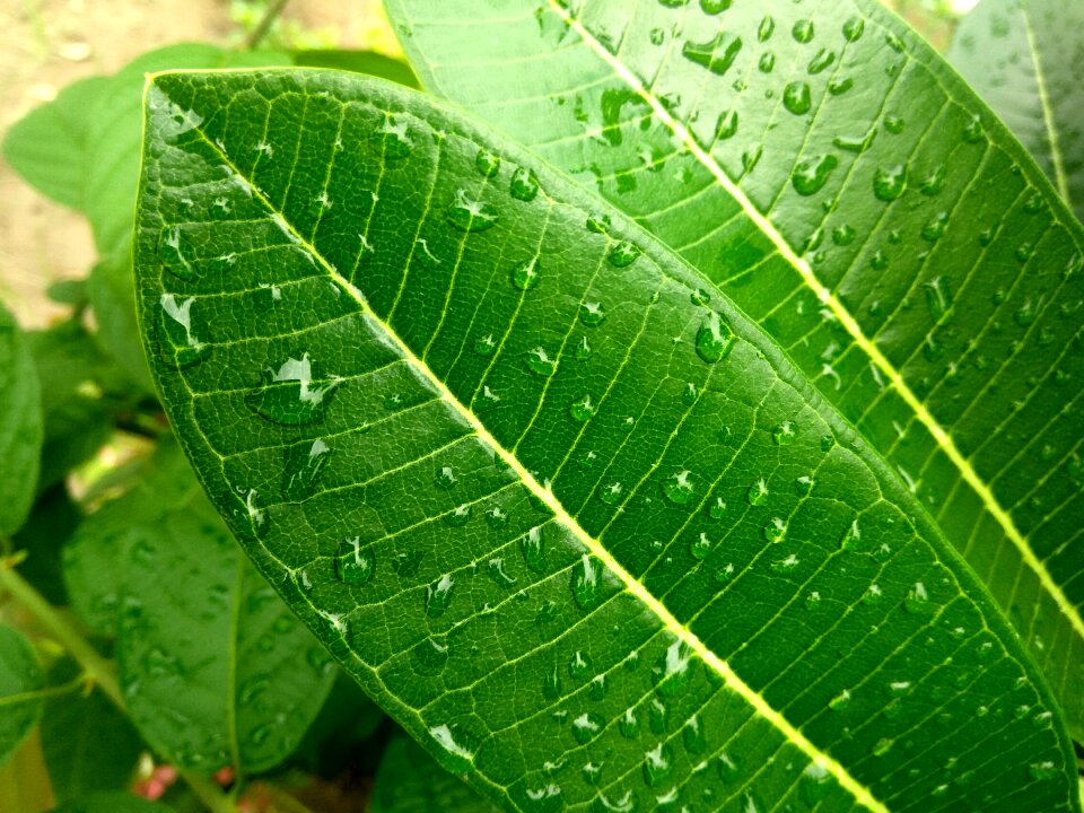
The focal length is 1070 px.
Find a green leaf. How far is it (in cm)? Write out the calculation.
Location: (194, 628)
Opposite edges: (117, 499), (276, 763)
Span in the image = sqrt((276 - 117)^2 + (763 - 499)^2) = 308 px
Actual span ≈ 4.9 cm
Distance = focal length * actual span / span in the image = 1070 * 4.9 / 308 = 17.0 cm
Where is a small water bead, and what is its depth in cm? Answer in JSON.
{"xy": [178, 333], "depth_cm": 10.1}
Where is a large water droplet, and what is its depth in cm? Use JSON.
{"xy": [293, 393], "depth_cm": 10.4}
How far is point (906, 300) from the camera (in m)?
0.14
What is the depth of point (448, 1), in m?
0.13
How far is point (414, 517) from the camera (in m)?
0.11
